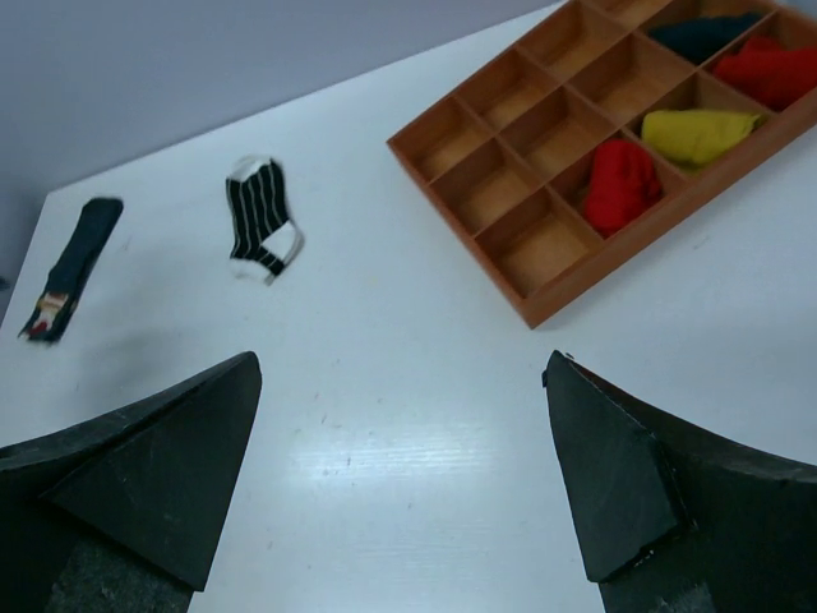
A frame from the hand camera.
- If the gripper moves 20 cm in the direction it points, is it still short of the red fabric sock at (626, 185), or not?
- yes
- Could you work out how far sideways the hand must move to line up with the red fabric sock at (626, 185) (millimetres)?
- Around 182 mm to the right.
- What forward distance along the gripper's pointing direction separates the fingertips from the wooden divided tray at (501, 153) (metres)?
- Approximately 0.372 m.
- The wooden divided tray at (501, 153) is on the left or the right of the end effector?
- Confirmed: right.
